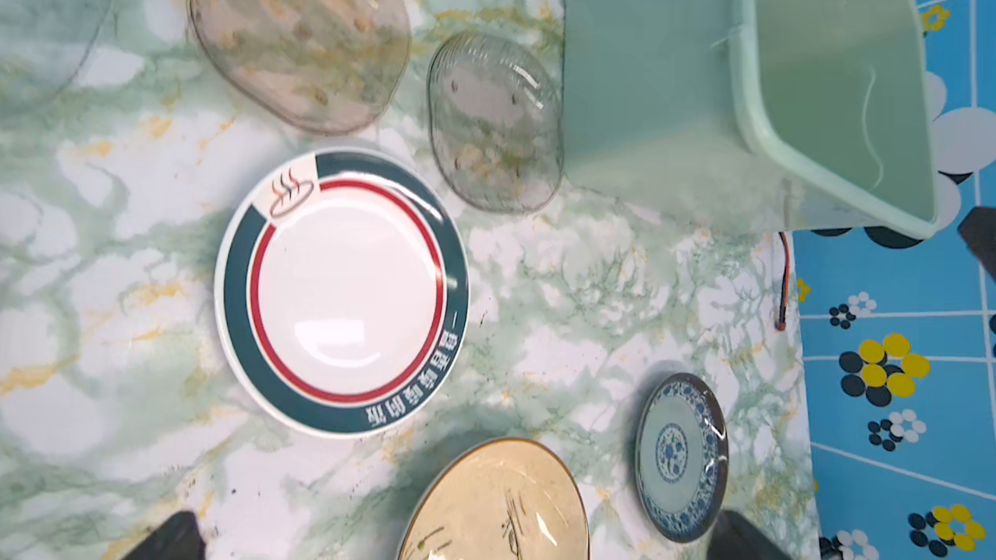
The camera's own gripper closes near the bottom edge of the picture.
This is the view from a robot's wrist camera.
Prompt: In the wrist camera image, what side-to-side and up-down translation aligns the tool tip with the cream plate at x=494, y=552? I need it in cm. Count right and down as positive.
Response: [4.0, 29.8]

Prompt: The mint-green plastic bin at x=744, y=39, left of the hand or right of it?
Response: right

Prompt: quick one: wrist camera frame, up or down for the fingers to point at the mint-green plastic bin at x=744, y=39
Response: up

